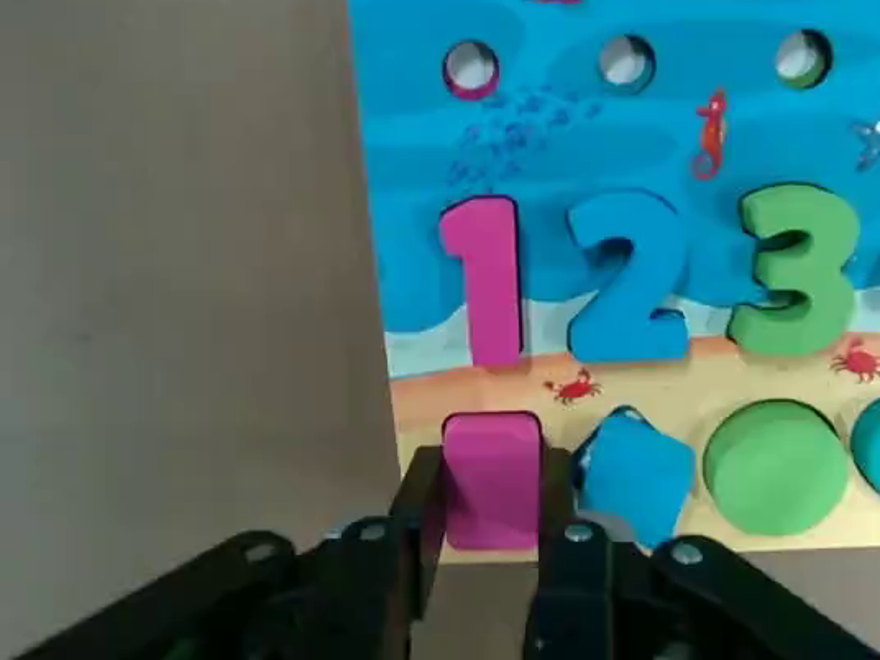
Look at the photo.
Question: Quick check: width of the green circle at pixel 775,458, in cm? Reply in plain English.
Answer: The green circle at pixel 775,458 is roughly 2.9cm across.

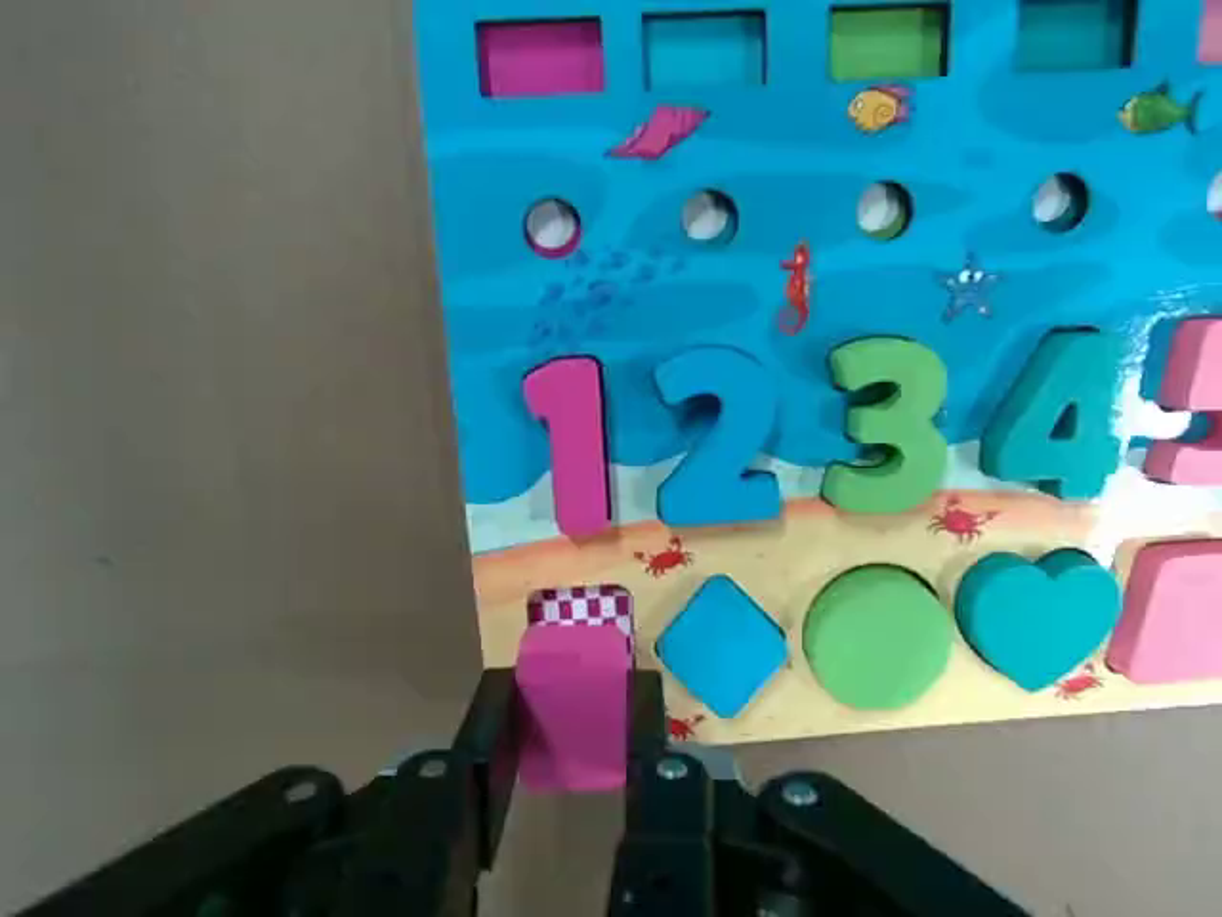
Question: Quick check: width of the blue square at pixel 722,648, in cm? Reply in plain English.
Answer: The blue square at pixel 722,648 is roughly 2.7cm across.

